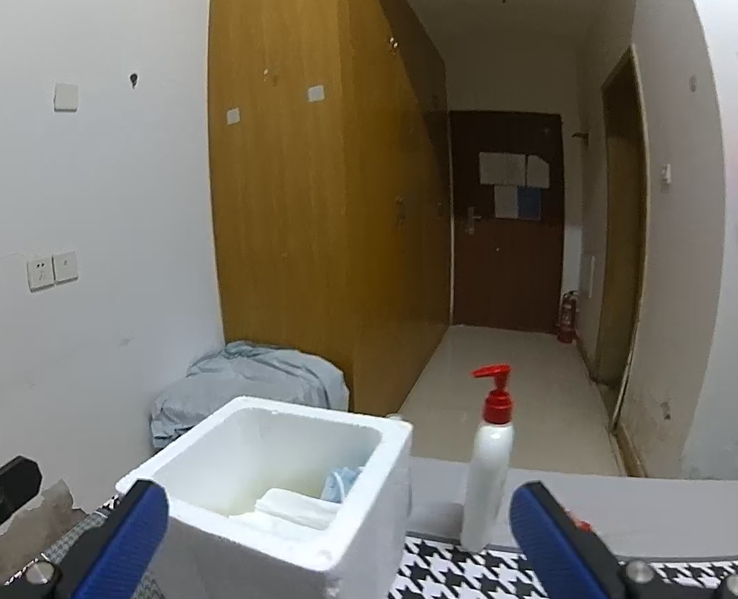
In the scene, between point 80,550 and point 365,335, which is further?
point 365,335

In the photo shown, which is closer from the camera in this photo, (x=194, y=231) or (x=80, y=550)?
(x=80, y=550)

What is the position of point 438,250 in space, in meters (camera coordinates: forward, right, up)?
(3.152, 0.531, 0.386)

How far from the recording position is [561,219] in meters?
3.404

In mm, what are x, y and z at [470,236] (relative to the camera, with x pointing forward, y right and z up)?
(3717, 926, 599)

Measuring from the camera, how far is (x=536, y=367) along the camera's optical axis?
2.834 m

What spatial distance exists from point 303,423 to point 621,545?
0.381 meters

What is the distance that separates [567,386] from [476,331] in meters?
1.278

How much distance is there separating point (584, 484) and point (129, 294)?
1336mm

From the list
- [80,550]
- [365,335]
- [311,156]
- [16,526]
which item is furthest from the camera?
[365,335]

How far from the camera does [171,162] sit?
135.0 cm

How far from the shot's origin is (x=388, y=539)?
0.930ft

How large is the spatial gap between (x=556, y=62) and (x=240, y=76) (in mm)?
3071

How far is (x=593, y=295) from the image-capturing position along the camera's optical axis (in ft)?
9.136

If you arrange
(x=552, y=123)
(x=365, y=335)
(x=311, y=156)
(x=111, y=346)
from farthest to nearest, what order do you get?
(x=552, y=123), (x=365, y=335), (x=311, y=156), (x=111, y=346)

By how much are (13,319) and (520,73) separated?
3991mm

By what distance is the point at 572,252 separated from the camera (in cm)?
341.9

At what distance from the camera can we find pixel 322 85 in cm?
134.1

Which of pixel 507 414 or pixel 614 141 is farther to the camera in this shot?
pixel 614 141

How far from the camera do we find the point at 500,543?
37.3cm

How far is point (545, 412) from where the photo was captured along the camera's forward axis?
2.167m

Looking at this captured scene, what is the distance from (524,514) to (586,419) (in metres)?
2.374

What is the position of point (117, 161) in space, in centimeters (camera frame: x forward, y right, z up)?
(111.2, -78.9, 48.2)
